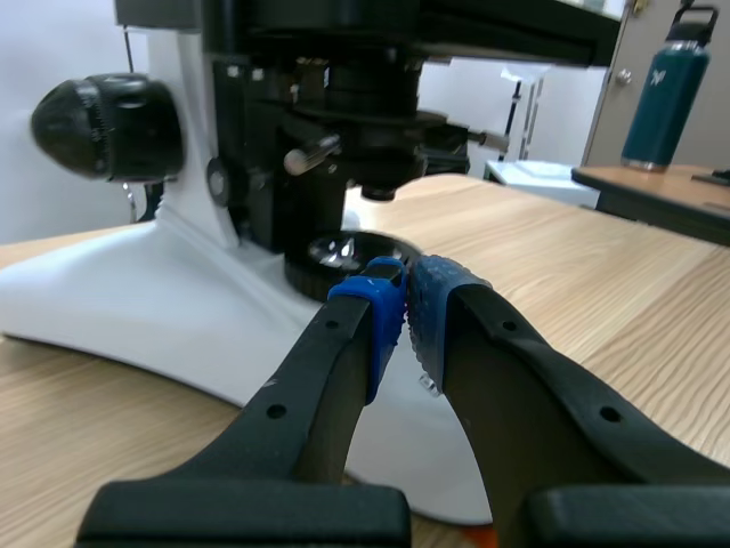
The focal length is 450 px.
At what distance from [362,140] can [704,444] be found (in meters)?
0.236

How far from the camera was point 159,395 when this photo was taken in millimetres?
233

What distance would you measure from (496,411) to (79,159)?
221 millimetres

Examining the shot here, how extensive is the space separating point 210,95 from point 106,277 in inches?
4.30

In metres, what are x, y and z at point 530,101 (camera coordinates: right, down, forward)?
(0.869, -0.972, 2.391)

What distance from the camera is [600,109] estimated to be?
2.377 m

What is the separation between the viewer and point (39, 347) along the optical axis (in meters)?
0.261

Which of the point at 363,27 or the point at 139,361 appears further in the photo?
the point at 139,361

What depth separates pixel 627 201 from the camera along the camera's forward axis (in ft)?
3.130

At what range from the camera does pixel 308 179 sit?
212 mm

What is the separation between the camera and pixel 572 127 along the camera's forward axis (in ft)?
8.189

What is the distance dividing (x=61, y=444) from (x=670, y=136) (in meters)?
1.345

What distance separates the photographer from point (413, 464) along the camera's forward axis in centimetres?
16.2

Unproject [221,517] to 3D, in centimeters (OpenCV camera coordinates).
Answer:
(-1.5, 2.3, 4.4)

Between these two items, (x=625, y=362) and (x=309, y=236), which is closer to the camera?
(x=309, y=236)

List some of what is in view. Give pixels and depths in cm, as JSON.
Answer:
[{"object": "dark teal bottle", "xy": [671, 86], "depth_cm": 106.2}]

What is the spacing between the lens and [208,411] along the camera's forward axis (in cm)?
22.6

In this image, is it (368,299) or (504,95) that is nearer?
(368,299)
